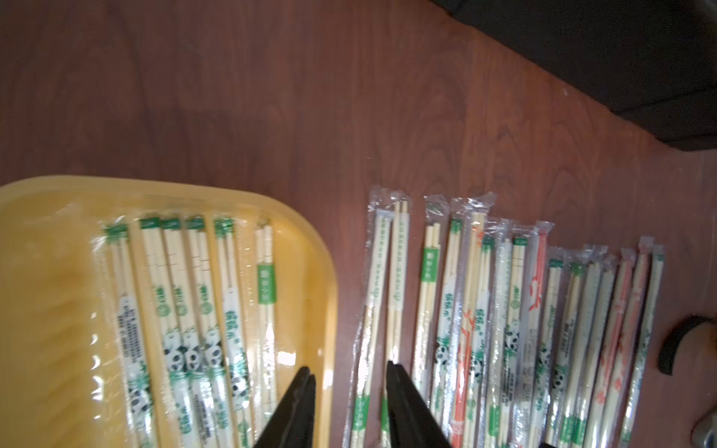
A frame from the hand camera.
The yellow tray near column 61, row 385 appears at a camera distance of 0.152 meters.
The side-to-side move that centers the gripper on the yellow tray near column 61, row 385 is 0.179 meters left.
